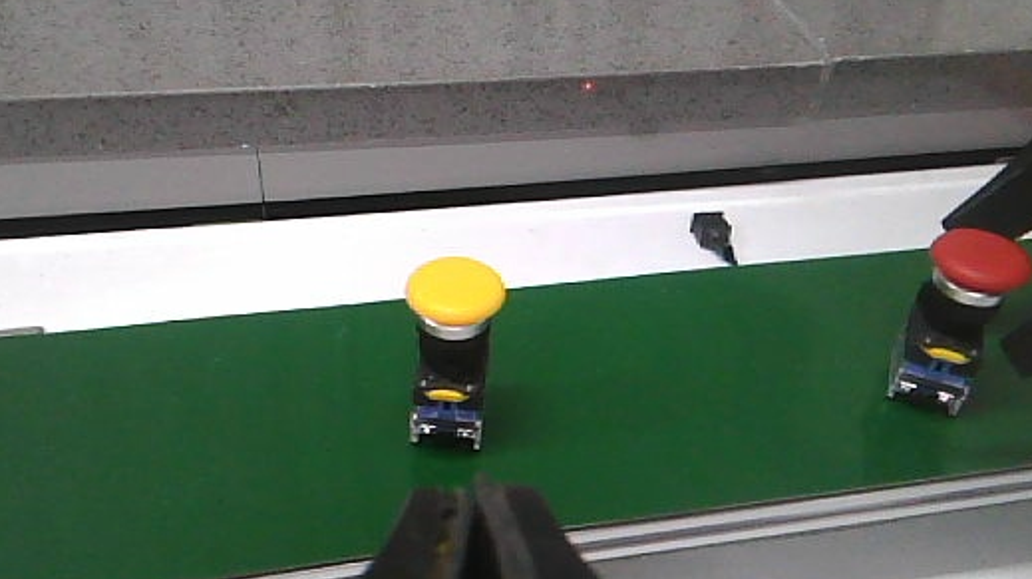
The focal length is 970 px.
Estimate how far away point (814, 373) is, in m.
0.445
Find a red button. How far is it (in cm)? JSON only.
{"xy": [979, 261], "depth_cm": 39.0}
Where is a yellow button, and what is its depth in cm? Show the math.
Pixel: (454, 291)
Opposite edges: (406, 291), (504, 291)
Span in pixels = 504 - 406 = 98 px
Physical span: about 3.6 cm
Depth = focal length * physical span / span in pixels = 970 * 3.6 / 98 = 35.6 cm
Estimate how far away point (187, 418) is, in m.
0.413
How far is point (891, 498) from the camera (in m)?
0.396
